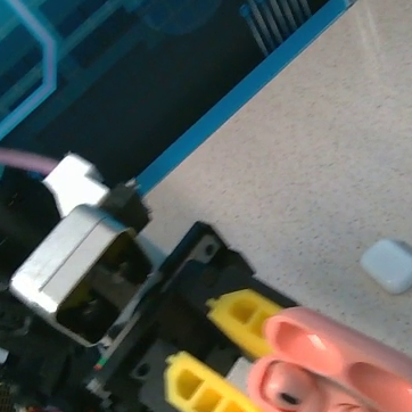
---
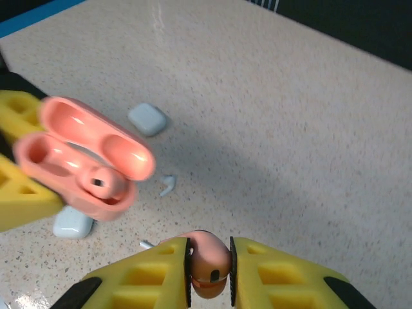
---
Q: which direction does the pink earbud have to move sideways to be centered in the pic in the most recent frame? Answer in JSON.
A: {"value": "right"}
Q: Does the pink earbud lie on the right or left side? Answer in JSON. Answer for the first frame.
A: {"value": "right"}
